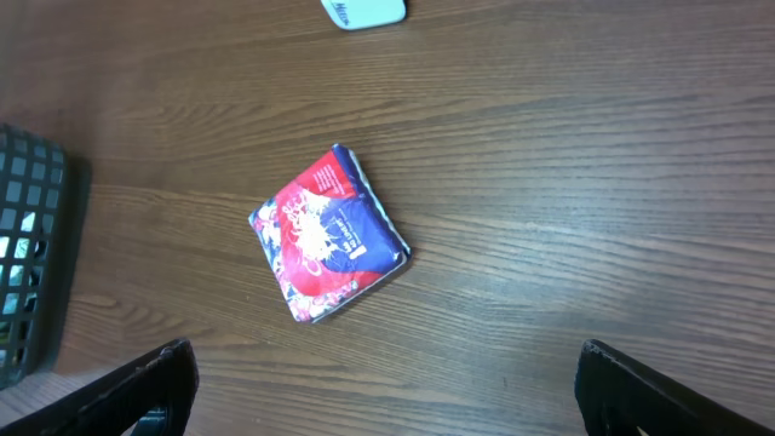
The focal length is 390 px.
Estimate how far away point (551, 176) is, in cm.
35.3
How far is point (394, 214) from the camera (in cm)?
40.6
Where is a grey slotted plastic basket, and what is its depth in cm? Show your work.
Position in the image: (36, 175)
Opposite edges: (38, 137), (38, 365)
Apparent size = 365 - 137 = 228 px
Real size ≈ 32.1 cm
Depth = focal length * real size / apparent size = 390 * 32.1 / 228 = 54.9 cm
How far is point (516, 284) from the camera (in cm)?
35.0
